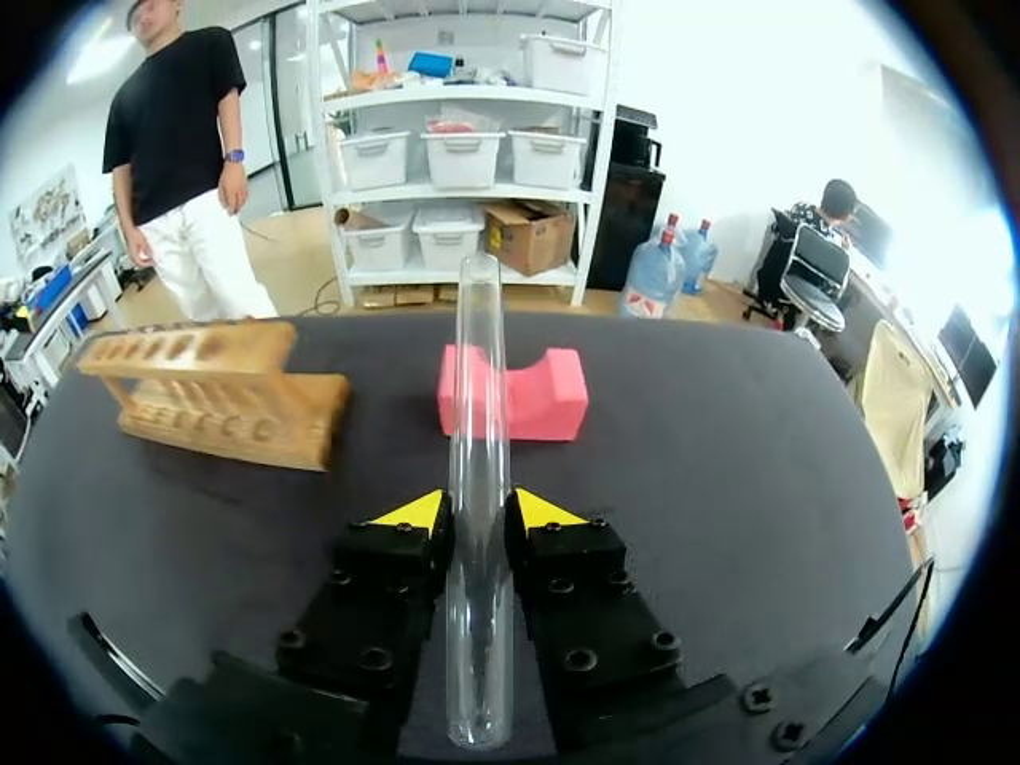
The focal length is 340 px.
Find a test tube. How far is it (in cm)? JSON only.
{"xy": [480, 585], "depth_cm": 9.1}
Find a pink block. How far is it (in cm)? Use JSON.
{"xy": [547, 394], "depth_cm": 18.4}
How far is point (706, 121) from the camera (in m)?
1.20
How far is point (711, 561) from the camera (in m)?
0.14
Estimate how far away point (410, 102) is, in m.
1.25
